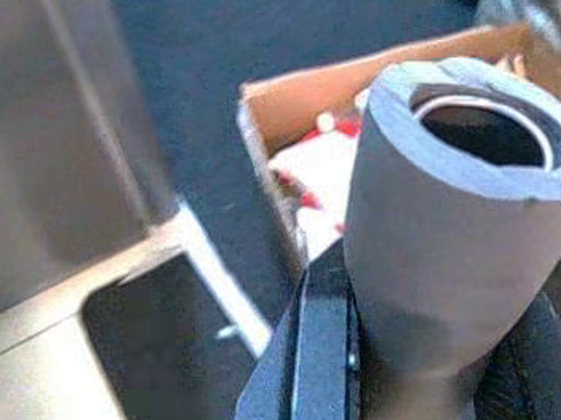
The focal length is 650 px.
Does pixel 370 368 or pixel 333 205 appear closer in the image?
pixel 370 368

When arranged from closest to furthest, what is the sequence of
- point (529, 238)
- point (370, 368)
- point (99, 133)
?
point (529, 238) → point (370, 368) → point (99, 133)

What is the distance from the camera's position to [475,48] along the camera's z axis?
946mm

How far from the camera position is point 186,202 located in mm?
1035

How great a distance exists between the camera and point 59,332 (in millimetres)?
934

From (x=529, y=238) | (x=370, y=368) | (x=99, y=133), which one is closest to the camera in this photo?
(x=529, y=238)

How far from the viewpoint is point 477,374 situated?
0.265 ft

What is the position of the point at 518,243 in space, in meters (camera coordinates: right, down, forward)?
(0.023, 0.003, 0.060)

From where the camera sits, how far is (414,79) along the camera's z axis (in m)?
0.074

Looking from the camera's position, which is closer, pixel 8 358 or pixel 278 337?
pixel 278 337

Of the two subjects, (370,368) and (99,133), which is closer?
(370,368)

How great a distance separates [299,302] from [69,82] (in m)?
0.683

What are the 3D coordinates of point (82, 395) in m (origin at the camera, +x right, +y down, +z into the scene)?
(-0.253, 0.238, 0.886)

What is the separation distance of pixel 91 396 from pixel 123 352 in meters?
0.066

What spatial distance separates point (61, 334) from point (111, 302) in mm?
74

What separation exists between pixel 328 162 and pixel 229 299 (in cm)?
24.1

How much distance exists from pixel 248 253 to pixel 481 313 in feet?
2.996

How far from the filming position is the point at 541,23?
3.169ft

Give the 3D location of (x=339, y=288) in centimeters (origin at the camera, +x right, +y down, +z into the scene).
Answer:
(0.7, 0.9, 7.9)

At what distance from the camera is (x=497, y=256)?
0.200ft

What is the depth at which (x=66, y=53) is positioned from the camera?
683 mm

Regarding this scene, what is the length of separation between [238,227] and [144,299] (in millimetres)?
170

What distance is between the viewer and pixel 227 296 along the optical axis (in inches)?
37.10
